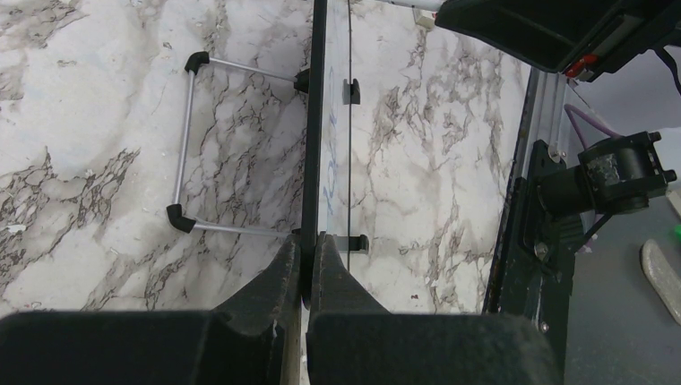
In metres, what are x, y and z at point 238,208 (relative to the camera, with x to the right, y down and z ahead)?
(-0.085, 0.013, 0.321)

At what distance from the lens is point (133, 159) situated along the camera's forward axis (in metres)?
0.288

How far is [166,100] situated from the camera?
315 mm

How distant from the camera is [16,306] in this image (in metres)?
0.227

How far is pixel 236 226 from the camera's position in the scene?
31.4cm

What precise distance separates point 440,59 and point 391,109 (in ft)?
0.478

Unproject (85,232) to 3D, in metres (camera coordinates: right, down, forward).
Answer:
(-0.174, 0.027, 0.257)

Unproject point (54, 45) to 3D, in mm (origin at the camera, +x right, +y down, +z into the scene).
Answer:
(-214, -110, 282)

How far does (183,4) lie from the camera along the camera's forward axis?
351mm

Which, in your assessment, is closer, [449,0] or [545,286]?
[449,0]

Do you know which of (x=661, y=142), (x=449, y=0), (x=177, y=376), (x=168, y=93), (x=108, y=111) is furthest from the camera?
(x=661, y=142)

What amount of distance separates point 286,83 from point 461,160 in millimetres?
248

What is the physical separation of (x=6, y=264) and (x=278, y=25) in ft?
1.026

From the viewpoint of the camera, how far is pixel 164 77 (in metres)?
0.320

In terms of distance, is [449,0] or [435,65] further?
[435,65]

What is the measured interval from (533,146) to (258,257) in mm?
469

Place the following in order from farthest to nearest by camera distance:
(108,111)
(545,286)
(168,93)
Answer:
(545,286), (168,93), (108,111)

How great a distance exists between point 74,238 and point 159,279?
2.42 inches

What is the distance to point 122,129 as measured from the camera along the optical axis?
290 mm

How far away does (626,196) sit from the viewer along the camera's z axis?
0.444 metres

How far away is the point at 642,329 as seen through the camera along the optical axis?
23.98 inches

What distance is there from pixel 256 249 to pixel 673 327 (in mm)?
743
